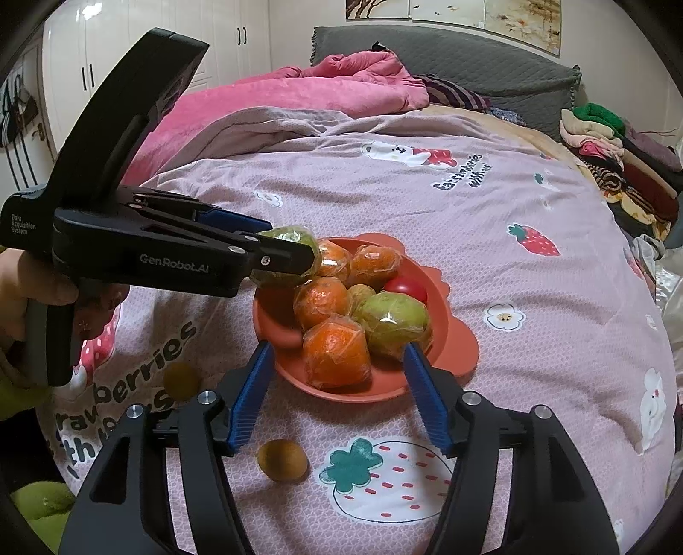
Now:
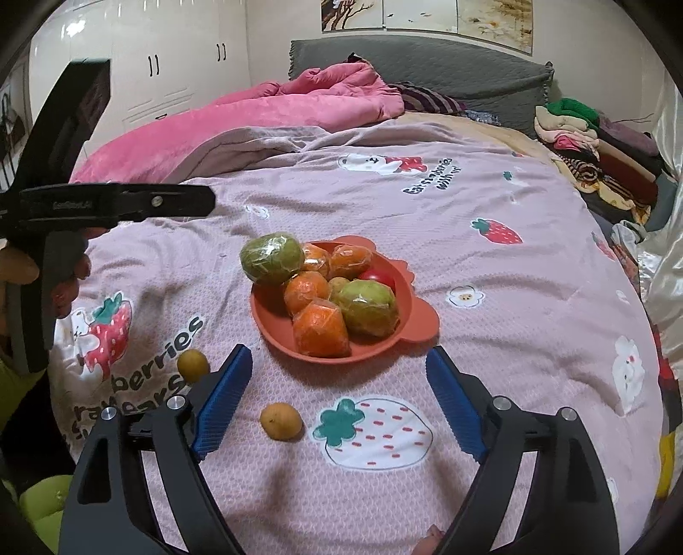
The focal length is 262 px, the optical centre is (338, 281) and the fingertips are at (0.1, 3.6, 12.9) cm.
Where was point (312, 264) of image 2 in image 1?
[330, 267]
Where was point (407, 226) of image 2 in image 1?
[439, 225]
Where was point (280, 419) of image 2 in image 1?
[282, 458]
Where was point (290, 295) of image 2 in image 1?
[301, 305]
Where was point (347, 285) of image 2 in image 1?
[373, 298]
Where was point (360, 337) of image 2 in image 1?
[384, 362]
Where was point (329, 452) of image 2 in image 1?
[338, 500]
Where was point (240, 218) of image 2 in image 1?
[249, 205]
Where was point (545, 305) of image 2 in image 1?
[586, 331]
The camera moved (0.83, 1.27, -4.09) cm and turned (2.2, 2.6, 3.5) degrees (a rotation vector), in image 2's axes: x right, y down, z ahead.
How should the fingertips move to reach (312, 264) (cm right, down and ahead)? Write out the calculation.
Same point in image 1: (330, 267)
Lens distortion: small
Without the rotation = (330, 267) rotated by (-2.2, -2.6, -3.5) degrees = (318, 278)
Disparity in y = 278 - 264 = 14 px
Pixels from centre = 278 - 281 = -3 px
Depth = (focal length * move down - pixels from centre * move ahead) / disparity = (262 * 1.27 - (-3) * (-4.09)) / 14 = (332.74 - 12.27) / 14 = 320.47 / 14 = 22.9 cm
Right of the camera = (x - centre x) * depth / focal length = (312 - 338) * 22.9 / 262 = -2.3 cm
Down from the camera = (y - centre y) * depth / focal length = (264 - 281) * 22.9 / 262 = -1.5 cm
Offset = (right, down, depth) - fingertips = (-2.3, -1.5, 22.9) - (0.1, 3.6, 12.9) = (-2.4, -5.1, 10.0) cm
Between the fingers? no
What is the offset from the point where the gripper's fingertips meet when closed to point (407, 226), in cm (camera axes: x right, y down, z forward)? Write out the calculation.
Same point in image 1: (439, 225)
Lens distortion: too large to triangulate
Depth by eye: about 30.4 cm
Right of the camera: about 8.3 cm
Down from the camera: about -6.7 cm
Offset = (right, down, depth) - fingertips = (8.3, -6.7, 30.4) - (0.1, 3.6, 12.9) = (8.2, -10.3, 17.5) cm
Between the fingers? no
